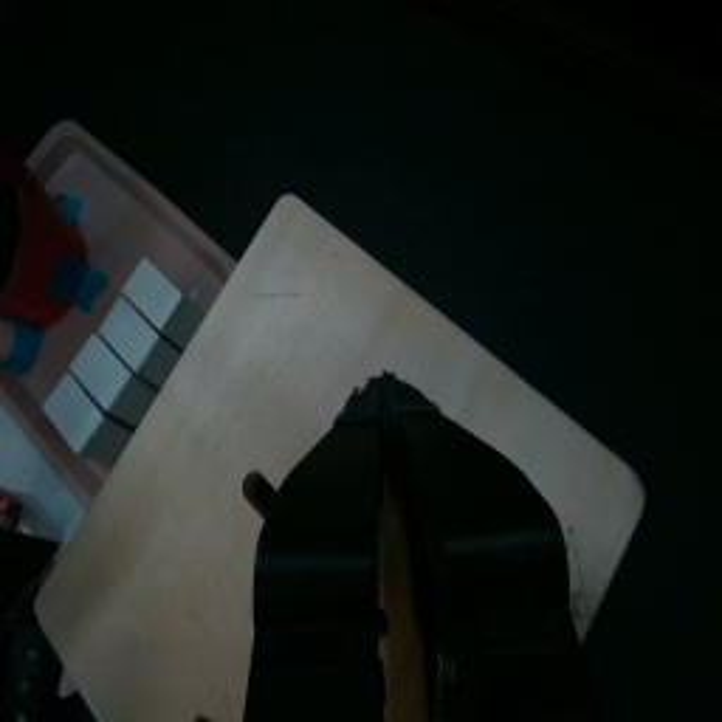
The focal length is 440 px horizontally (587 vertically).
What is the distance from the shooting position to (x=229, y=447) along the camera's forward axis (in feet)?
0.46

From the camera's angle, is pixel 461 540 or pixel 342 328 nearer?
pixel 461 540

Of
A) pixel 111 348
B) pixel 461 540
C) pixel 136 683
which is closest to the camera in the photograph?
pixel 461 540

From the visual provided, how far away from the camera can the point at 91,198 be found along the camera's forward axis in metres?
0.32

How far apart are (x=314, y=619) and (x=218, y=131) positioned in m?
0.30

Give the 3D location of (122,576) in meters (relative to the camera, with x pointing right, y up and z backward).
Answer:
(-0.075, -0.051, -0.137)

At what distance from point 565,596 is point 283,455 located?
0.09m

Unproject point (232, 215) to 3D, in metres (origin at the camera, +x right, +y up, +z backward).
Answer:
(-0.087, 0.071, -0.293)

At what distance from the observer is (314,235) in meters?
0.15

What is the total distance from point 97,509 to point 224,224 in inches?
7.16

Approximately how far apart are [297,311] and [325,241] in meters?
0.02

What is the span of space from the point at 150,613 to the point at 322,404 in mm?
71

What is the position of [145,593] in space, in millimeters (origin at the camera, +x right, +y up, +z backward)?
(-67, -54, -135)

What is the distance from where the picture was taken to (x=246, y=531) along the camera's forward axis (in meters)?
0.13

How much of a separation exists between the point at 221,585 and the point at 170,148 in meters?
0.26

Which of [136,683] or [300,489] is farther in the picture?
[136,683]

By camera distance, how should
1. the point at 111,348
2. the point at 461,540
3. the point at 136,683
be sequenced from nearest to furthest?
the point at 461,540 → the point at 136,683 → the point at 111,348

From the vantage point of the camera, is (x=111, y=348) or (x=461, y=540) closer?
(x=461, y=540)

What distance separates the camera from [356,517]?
7.8cm

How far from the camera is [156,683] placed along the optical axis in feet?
0.42

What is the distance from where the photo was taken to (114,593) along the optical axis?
13.7 cm

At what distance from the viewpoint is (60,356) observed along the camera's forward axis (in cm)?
29.3

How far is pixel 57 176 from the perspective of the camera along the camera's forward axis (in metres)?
0.33
